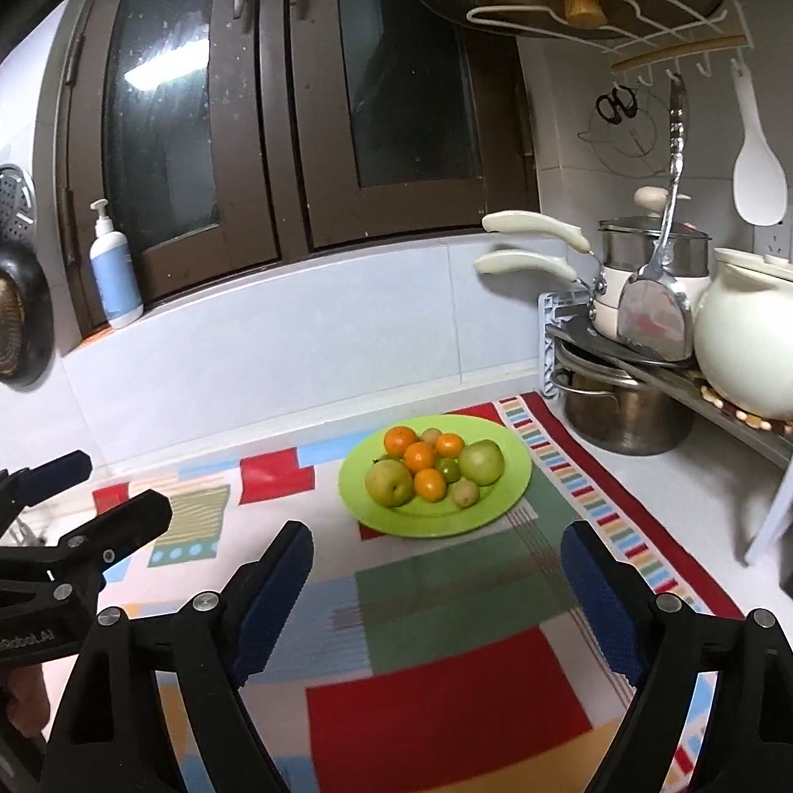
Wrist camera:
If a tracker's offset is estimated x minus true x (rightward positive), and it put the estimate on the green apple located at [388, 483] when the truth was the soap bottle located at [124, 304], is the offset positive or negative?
positive
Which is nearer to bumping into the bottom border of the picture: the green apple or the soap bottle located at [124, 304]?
the green apple
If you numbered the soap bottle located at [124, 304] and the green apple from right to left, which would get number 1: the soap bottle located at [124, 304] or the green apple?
the green apple
